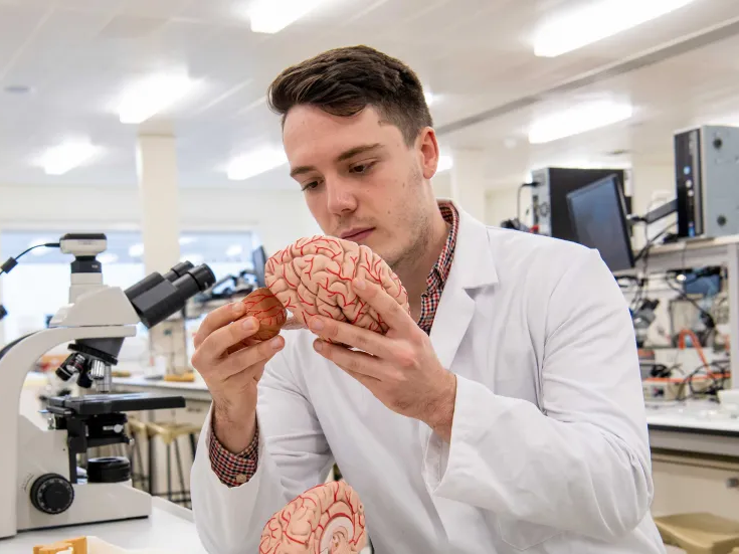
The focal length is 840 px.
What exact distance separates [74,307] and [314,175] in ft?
2.41

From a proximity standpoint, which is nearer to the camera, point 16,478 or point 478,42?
point 16,478

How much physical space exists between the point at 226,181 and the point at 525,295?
396 inches

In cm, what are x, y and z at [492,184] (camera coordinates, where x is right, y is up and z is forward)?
(178, 135, 1221)

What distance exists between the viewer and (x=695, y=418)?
104 inches

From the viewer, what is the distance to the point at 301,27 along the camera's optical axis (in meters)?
5.52

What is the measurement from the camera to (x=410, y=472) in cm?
130

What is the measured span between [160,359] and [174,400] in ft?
16.9

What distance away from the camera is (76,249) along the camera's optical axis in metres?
1.80

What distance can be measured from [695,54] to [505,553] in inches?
242

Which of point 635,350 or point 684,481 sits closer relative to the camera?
point 635,350

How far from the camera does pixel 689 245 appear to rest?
3.46 m

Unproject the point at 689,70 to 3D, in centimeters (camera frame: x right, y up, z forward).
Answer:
(262, 169, 693)

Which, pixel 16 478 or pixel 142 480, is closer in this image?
pixel 16 478

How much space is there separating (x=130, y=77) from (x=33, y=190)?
15.5 feet

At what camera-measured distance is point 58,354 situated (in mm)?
9214

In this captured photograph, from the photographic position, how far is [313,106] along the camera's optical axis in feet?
4.18

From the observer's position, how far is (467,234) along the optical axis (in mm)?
1423

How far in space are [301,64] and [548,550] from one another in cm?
83

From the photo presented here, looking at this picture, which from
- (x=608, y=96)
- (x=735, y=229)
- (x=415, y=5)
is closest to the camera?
(x=735, y=229)

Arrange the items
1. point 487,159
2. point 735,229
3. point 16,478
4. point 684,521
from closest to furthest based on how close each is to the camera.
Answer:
point 16,478, point 684,521, point 735,229, point 487,159

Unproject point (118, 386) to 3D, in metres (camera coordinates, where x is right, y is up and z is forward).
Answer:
(-1.89, -0.83, 6.24)

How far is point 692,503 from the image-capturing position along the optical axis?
2.59m
